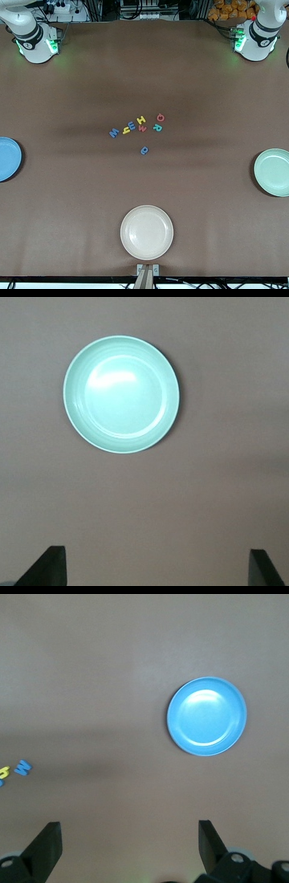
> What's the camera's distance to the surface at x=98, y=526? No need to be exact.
~62 centimetres
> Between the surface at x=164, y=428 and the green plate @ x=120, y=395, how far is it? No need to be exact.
~10 centimetres
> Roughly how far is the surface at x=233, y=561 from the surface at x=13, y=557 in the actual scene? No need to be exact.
~45 centimetres
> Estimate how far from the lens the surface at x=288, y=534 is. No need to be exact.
~57 centimetres
